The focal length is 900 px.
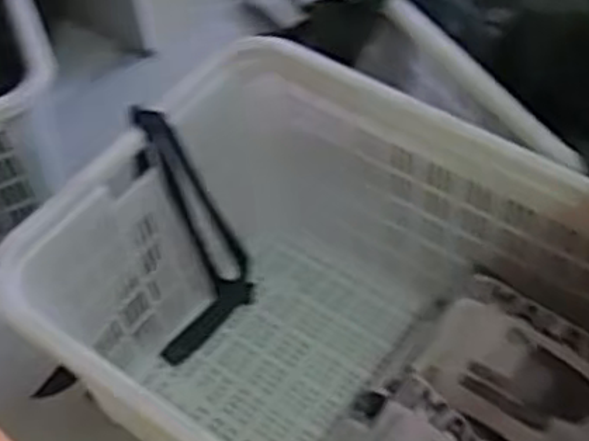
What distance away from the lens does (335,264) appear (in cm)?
151.6

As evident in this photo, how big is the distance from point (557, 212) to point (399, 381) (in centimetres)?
30.9

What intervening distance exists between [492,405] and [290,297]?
0.48 meters

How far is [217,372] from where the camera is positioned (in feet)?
4.78

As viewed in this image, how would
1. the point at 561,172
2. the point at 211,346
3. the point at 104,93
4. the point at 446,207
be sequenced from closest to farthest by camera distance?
the point at 561,172 < the point at 446,207 < the point at 211,346 < the point at 104,93

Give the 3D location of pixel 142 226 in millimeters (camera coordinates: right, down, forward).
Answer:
(-230, 10, 1363)

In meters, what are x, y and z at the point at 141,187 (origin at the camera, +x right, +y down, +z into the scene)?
(-0.224, -0.048, 1.320)

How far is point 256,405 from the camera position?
4.638 feet

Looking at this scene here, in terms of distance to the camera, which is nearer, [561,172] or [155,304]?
[561,172]

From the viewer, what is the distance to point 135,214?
1.34 metres

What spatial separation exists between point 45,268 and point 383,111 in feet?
1.71

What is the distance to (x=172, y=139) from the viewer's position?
4.389 feet

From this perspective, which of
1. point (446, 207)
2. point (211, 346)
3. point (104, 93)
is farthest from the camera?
point (104, 93)

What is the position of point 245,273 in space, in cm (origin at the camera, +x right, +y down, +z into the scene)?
(-8.6, 9.3, 157.6)

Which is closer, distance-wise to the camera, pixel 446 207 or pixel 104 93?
pixel 446 207

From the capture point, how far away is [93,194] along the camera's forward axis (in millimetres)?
1242

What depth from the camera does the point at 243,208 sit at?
154.6cm

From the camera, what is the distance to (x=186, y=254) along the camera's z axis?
57.21 inches

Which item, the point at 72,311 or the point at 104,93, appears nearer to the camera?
the point at 72,311

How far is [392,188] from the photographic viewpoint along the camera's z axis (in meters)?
1.39

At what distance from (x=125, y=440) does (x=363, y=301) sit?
0.45m

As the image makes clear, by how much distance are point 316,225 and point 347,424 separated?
34.4 centimetres

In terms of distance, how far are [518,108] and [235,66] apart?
42.8cm
